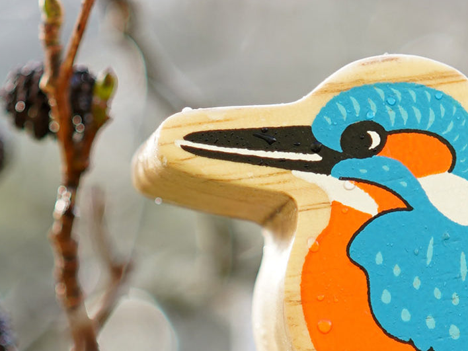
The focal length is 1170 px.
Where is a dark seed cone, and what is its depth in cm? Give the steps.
Position in the image: (38, 102)
Endpoints: (3, 97), (90, 104)
Apparent size = √((90 - 3)² + (104 - 97)²) = 87 px
Actual size ≈ 1.5 cm
Depth = focal length × actual size / apparent size = 1170 × 1.5 / 87 = 20.2 cm
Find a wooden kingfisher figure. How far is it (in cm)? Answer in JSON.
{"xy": [391, 299], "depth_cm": 19.4}
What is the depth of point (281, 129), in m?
0.196
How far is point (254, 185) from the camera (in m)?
0.195
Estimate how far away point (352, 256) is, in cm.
19.5
